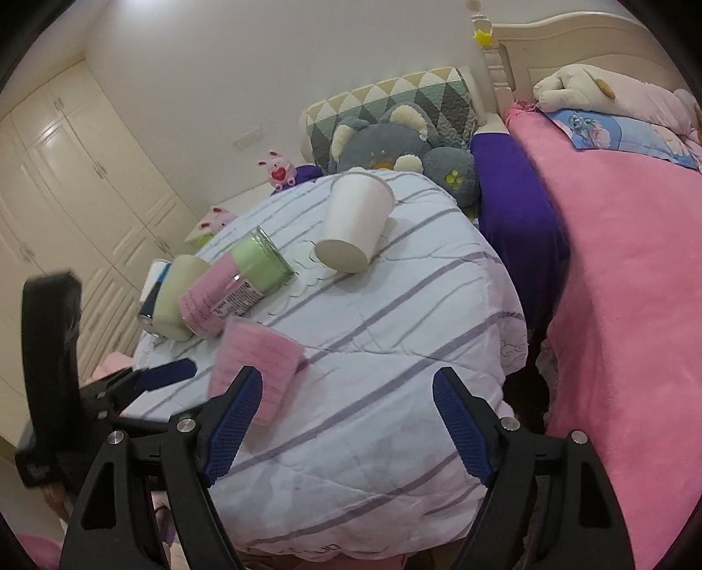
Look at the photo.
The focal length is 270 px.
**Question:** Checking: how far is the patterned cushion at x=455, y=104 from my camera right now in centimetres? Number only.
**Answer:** 67.2

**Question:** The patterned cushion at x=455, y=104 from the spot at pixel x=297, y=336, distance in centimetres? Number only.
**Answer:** 90.8

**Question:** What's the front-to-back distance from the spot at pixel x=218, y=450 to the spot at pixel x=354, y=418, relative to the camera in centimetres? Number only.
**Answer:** 9.8

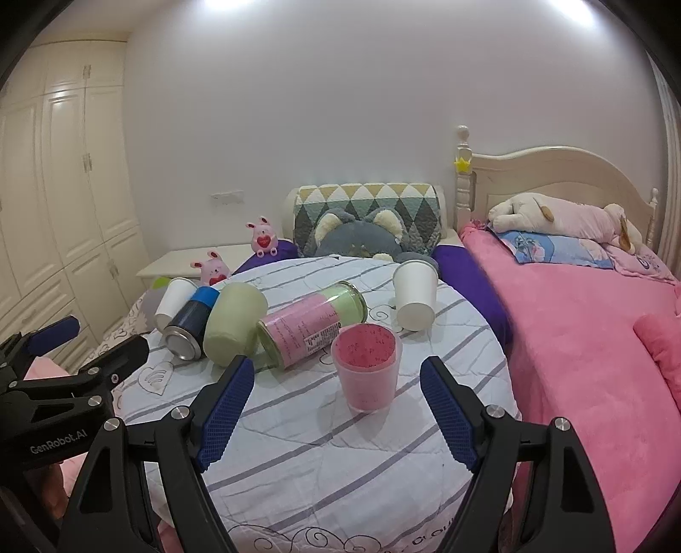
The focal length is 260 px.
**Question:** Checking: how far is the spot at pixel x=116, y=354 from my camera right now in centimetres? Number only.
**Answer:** 9.8

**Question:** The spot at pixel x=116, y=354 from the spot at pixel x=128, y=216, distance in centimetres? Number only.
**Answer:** 209.9

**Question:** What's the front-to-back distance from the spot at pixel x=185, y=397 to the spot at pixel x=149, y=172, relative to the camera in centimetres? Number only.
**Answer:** 110.3

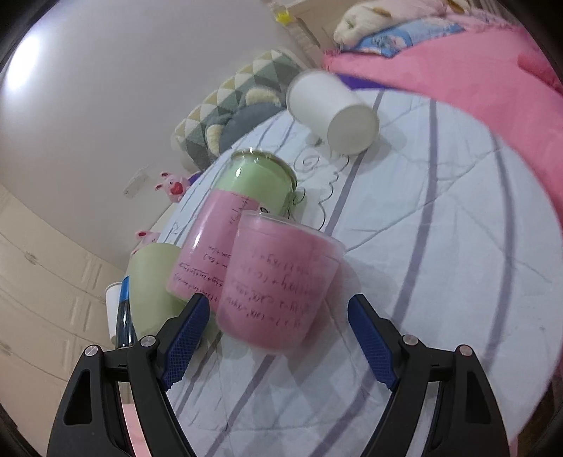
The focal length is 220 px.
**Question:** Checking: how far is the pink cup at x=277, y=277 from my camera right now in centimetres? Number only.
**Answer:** 9.7

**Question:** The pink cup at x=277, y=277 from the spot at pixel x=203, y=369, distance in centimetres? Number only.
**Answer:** 13.2

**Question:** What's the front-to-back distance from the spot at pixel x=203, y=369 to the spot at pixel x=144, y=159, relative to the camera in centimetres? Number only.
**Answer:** 90.6

